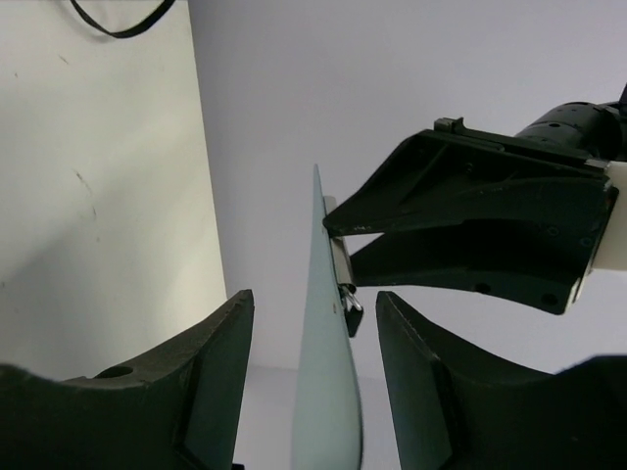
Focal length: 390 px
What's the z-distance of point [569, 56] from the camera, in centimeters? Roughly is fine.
48 centimeters
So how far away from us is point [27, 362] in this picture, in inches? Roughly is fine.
10 inches
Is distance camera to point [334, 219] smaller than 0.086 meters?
Nope
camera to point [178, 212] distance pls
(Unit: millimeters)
469 millimeters
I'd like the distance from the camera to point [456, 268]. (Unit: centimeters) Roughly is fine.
20 centimeters
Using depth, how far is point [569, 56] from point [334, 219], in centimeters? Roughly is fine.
48 centimeters
